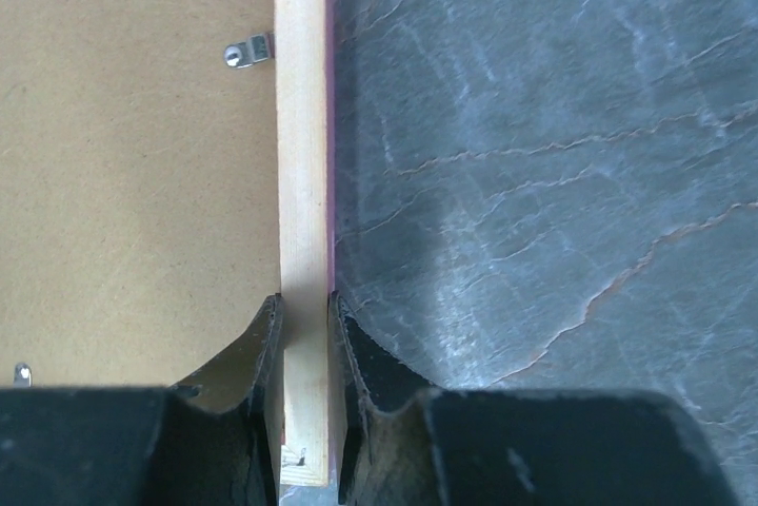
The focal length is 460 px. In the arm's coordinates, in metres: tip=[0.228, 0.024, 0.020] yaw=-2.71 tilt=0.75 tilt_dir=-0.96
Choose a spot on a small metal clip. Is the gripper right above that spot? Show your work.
Small metal clip: at (245, 53)
Spot straight below the gripper: (308, 305)
Error right in the image: about -0.020 m
Error up in the image: about 0.080 m
Image right, in the arm's axes = (cos(yaw), sin(yaw)) = (cos(-2.71), sin(-2.71)) = (-0.908, -0.418)
Image up, in the arm's axes = (-sin(yaw), cos(yaw)) = (0.418, -0.908)
Move = error right * image right + error up * image up = -0.020 * (-0.908, -0.418) + 0.080 * (0.418, -0.908) = (0.052, -0.064) m
Goal = tip + move = (0.228, 0.024) + (0.052, -0.064) = (0.280, -0.040) m
Distance to move = sqrt(0.052^2 + (-0.064)^2) = 0.082 m
Lined up (within 0.02 m)? 0.082 >= 0.02, so no
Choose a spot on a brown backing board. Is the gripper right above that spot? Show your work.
Brown backing board: at (75, 218)
Spot straight below the gripper: (308, 305)
Error right in the image: about -0.091 m
Error up in the image: about 0.028 m
Image right, in the arm's axes = (cos(yaw), sin(yaw)) = (cos(-2.71), sin(-2.71)) = (-0.908, -0.418)
Image up, in the arm's axes = (-sin(yaw), cos(yaw)) = (0.418, -0.908)
Move = error right * image right + error up * image up = -0.091 * (-0.908, -0.418) + 0.028 * (0.418, -0.908) = (0.094, 0.013) m
Goal = tip + move = (0.228, 0.024) + (0.094, 0.013) = (0.322, 0.037) m
Distance to move = sqrt(0.094^2 + 0.013^2) = 0.095 m
Lined up (within 0.02 m)? 0.095 >= 0.02, so no
